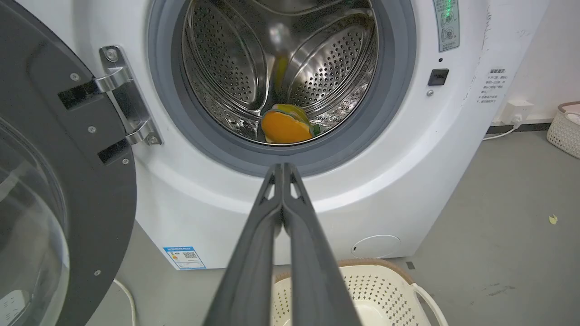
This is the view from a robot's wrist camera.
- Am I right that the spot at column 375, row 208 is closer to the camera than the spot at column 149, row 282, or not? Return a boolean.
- true
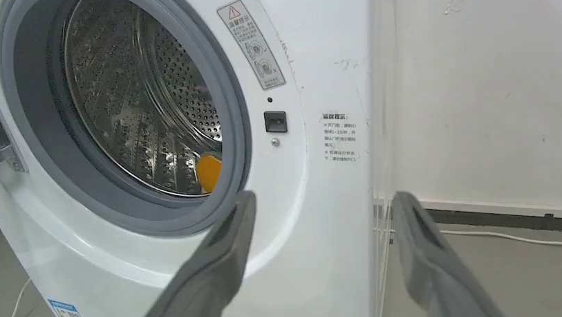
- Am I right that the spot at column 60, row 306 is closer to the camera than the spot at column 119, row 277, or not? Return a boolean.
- false
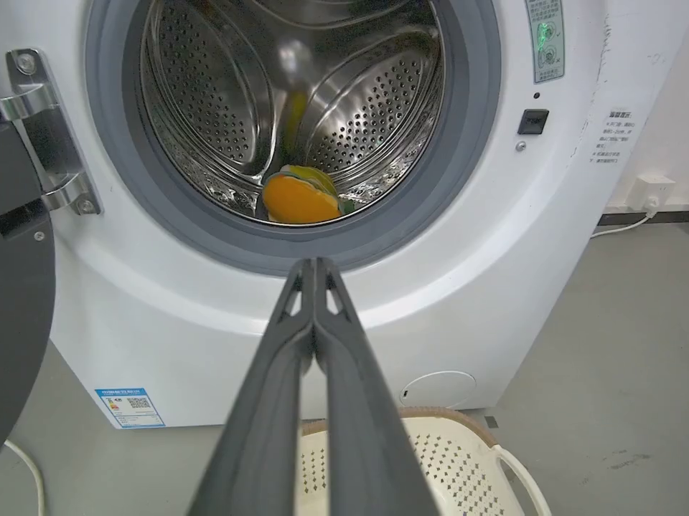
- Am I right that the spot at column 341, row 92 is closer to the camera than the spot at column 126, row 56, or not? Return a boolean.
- false
